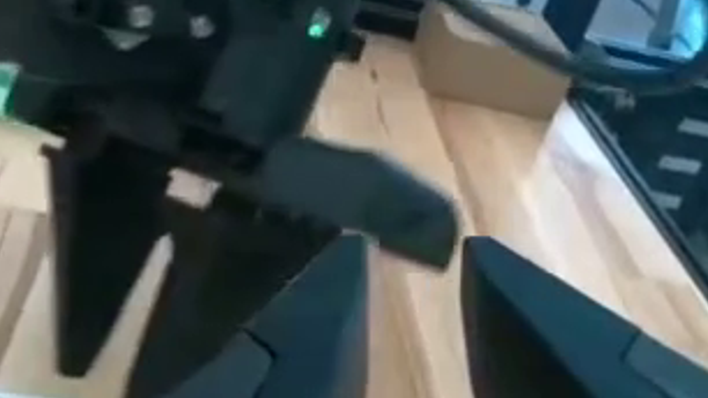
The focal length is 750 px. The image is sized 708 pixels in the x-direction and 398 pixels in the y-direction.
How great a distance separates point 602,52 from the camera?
2.307 ft

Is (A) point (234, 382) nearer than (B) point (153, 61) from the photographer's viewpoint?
Yes

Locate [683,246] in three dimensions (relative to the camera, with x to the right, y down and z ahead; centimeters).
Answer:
(21.5, 3.0, 49.3)

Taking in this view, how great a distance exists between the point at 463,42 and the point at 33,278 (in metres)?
0.361

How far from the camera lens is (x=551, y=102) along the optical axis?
23.38 inches

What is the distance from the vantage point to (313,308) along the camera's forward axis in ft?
0.262

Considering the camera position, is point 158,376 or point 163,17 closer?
point 163,17

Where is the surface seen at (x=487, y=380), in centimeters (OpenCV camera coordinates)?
(1.6, 2.1, 9.1)

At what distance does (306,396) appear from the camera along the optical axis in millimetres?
63

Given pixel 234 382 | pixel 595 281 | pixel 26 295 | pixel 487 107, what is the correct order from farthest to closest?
pixel 487 107, pixel 595 281, pixel 26 295, pixel 234 382

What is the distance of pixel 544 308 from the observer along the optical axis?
0.081 metres

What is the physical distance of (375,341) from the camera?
0.347 meters

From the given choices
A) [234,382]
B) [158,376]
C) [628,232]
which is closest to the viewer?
[234,382]

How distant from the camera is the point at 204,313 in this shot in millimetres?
218

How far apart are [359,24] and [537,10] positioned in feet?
0.563

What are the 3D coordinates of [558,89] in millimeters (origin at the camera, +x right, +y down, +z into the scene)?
(161, -87, 589)

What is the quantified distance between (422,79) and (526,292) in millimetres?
527

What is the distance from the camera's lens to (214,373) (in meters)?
0.065

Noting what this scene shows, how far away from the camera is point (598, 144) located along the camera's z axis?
1.935 ft

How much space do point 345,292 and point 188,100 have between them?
0.124 metres

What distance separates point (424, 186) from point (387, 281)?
0.192 m

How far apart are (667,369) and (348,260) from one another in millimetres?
41

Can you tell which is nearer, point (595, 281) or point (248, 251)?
point (248, 251)
